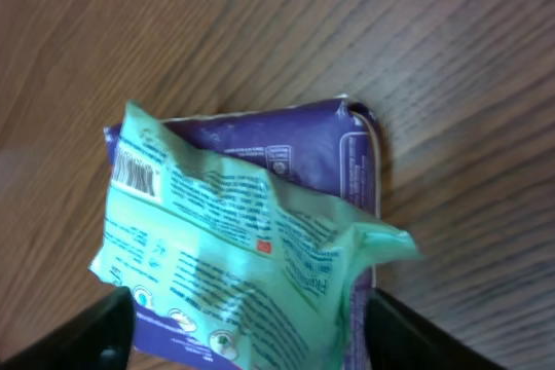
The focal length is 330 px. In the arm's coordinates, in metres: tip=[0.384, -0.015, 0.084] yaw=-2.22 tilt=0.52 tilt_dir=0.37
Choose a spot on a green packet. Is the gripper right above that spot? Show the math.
Green packet: pixel (243, 250)
Spot straight below the gripper: (277, 273)
Gap right in the picture ≈ -0.013 m
Gap up in the picture ≈ 0.007 m
Picture right, in the arm's axes = (cos(yaw), sin(yaw)) = (cos(-2.22), sin(-2.22)) = (-0.605, -0.797)
Picture up, in the arm's axes = (-sin(yaw), cos(yaw)) = (0.797, -0.605)
Move = gap right · picture right + gap up · picture up = -0.013 · (-0.605, -0.797) + 0.007 · (0.797, -0.605) = (0.013, 0.006) m
Goal = tip + move = (0.384, -0.015) + (0.013, 0.006) = (0.397, -0.009) m
Length of the move = √(0.013² + 0.006²) = 0.014 m
Lined up (within 0.02 m)? 0.014 < 0.02, so yes
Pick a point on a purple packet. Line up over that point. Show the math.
Purple packet: pixel (310, 142)
Spot straight below the gripper: (277, 273)
Gap right in the picture ≈ 0.001 m
Gap up in the picture ≈ 0.043 m
Picture right, in the arm's axes = (cos(yaw), sin(yaw)) = (cos(-2.22), sin(-2.22)) = (-0.605, -0.797)
Picture up, in the arm's axes = (-sin(yaw), cos(yaw)) = (0.797, -0.605)
Move = gap right · picture right + gap up · picture up = 0.001 · (-0.605, -0.797) + 0.043 · (0.797, -0.605) = (0.034, -0.027) m
Goal = tip + move = (0.384, -0.015) + (0.034, -0.027) = (0.418, -0.042) m
Length of the move = √(0.034² + (-0.027)²) = 0.043 m
Already lined up (within 0.02 m)? 0.043 ≥ 0.02, so no
